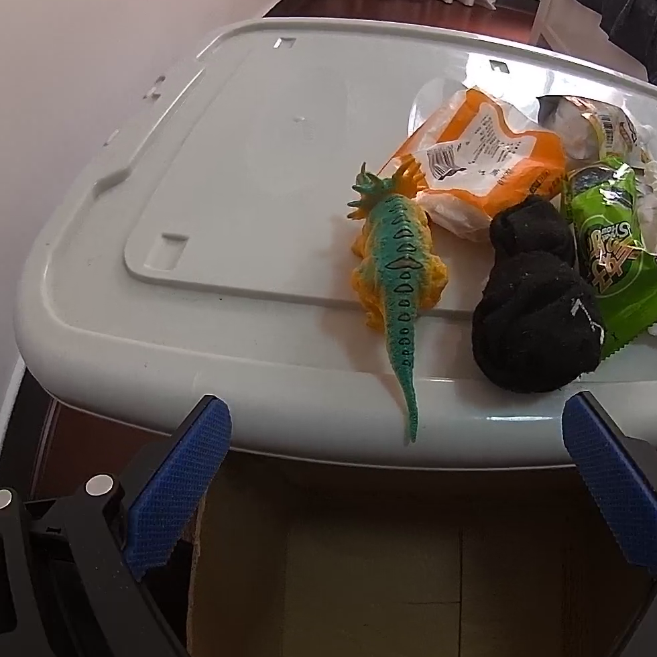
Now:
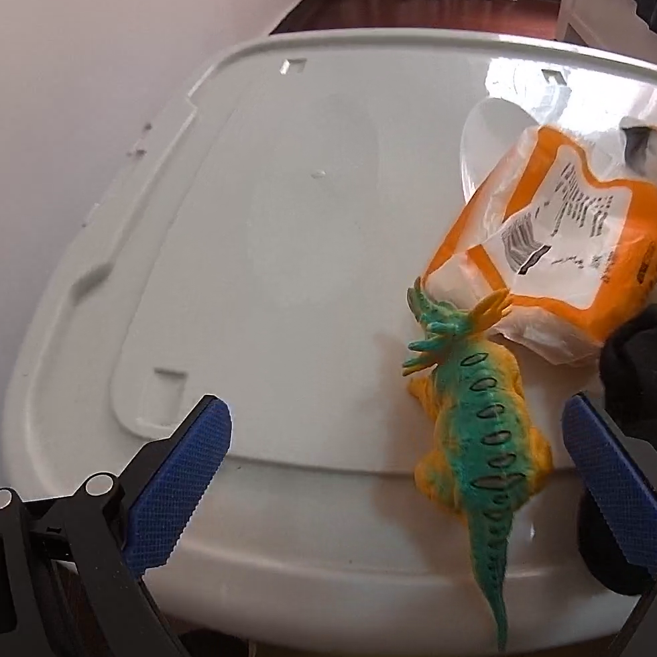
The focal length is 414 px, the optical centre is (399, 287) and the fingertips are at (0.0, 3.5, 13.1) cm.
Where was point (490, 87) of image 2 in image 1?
[444, 69]
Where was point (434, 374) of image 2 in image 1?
[368, 219]
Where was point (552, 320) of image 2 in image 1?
[457, 202]
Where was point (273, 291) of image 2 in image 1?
[259, 187]
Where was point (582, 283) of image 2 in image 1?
[482, 183]
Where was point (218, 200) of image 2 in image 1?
[220, 130]
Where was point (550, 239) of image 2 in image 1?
[467, 165]
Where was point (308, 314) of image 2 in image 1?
[284, 201]
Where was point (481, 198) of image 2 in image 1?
[418, 134]
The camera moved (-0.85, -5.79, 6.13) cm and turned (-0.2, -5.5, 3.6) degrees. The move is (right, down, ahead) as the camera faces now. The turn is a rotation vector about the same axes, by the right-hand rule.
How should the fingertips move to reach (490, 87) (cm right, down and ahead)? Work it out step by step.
Same point in image 1: (444, 69)
Lens distortion: too large to triangulate
Depth ≈ 29.3 cm
Right of the camera ≈ 7.1 cm
Down from the camera ≈ -15.7 cm
Offset = (right, down, depth) - fingertips = (7.1, -15.7, 29.3) - (0.0, 3.5, 13.1) = (7.1, -19.2, 16.2) cm
Is that point where the fingertips would close? no
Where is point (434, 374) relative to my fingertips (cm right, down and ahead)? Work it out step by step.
Same point in image 1: (368, 219)
Lens distortion: small
With the camera's turn undone = (368, 219) rotated by (0.2, 5.5, -3.6) degrees = (404, 219)
Disparity in y = 219 - 374 = -155 px
Pixels from centre = 219 - 287 = -68 px
Depth = (focal length * move down - pixels from centre * move ahead) / disparity = (414 * (-5.79) - (-68) * 6.13) / (-155) = (-2397.06 - (-416.84)) / (-155) = -1980.22 / (-155) = 12.8 cm
Right of the camera = (x - centre x) * depth / focal length = (434 - 399) * 12.8 / 414 = 1.1 cm
Down from the camera = (y - centre y) * depth / focal length = (374 - 287) * 12.8 / 414 = 2.7 cm
Offset = (right, down, depth) - fingertips = (1.1, 2.7, 12.8) - (0.0, 3.5, 13.1) = (1.1, -0.8, -0.3) cm
Is that point where the fingertips would close? yes
